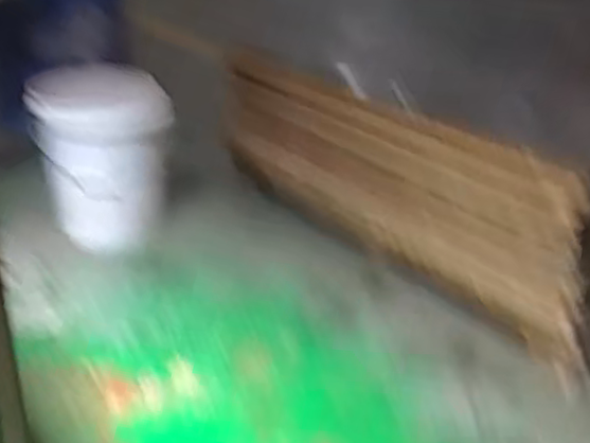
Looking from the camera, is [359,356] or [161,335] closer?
[359,356]

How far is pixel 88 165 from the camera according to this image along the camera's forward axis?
5.854 feet

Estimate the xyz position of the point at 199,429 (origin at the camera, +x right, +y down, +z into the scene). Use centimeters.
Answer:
(-17.8, 38.8, 141.1)

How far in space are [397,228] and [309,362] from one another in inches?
15.63

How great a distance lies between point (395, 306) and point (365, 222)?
0.696ft

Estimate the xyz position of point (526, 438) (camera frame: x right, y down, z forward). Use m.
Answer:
(0.407, 0.380, 1.315)

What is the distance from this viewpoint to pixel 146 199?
199.3 cm

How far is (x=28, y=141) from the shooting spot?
5.881 feet

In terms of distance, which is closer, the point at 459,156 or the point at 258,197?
the point at 459,156

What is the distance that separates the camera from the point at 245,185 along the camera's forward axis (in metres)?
2.065

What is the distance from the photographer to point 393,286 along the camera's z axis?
171.6 centimetres

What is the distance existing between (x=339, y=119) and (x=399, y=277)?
1.296ft

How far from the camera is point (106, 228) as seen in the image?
188.5 cm

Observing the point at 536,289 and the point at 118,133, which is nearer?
the point at 536,289

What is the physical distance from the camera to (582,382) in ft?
4.696

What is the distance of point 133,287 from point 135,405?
34.9 cm

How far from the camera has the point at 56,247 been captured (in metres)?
1.738

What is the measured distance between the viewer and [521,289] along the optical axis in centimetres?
146.8

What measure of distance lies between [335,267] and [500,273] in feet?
1.632

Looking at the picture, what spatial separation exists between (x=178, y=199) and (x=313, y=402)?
2.992 feet

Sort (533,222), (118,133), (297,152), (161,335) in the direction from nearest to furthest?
(533,222)
(161,335)
(118,133)
(297,152)

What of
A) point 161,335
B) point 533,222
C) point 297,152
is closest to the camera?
point 533,222

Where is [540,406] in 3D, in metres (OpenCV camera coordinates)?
(0.451, 0.339, 1.374)
